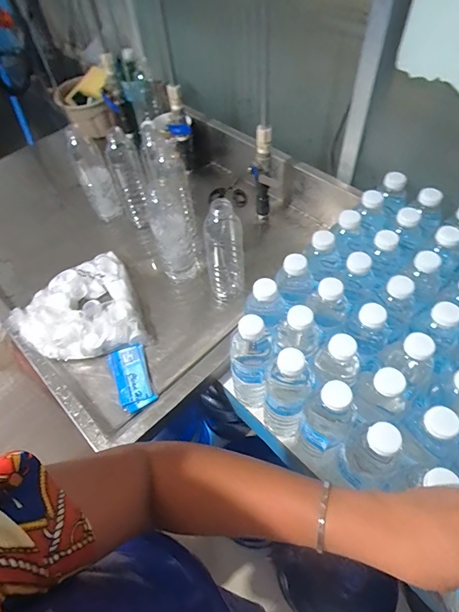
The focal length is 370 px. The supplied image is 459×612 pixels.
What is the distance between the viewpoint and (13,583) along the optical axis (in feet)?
0.69

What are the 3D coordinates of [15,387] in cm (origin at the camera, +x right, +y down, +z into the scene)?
(-53.5, 20.3, 92.9)

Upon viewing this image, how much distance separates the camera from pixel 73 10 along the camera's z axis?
119.1 cm

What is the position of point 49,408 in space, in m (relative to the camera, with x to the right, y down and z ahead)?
(-0.504, 0.287, 1.038)

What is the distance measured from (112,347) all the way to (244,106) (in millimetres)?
646

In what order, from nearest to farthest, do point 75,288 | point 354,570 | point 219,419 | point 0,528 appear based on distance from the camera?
1. point 0,528
2. point 75,288
3. point 354,570
4. point 219,419

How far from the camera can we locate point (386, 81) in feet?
1.93

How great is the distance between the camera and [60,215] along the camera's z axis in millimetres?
1403

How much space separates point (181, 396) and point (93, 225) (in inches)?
46.59

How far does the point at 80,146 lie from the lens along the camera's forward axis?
2.319 ft

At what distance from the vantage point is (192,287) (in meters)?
0.72

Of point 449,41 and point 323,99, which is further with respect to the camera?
point 323,99

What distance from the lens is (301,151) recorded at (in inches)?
31.53

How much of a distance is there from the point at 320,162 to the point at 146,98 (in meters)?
0.44

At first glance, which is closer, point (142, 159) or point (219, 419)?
point (142, 159)

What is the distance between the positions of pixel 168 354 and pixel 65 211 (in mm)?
1010

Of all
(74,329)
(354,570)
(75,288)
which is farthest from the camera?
(354,570)

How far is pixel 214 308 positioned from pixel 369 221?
1.001 ft

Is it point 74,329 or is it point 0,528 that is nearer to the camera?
point 0,528

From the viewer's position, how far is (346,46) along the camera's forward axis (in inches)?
26.81

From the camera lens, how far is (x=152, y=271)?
73.8 cm

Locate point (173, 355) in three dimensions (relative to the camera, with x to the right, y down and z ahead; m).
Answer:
(-0.096, 0.085, 0.634)

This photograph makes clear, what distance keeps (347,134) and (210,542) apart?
1151mm
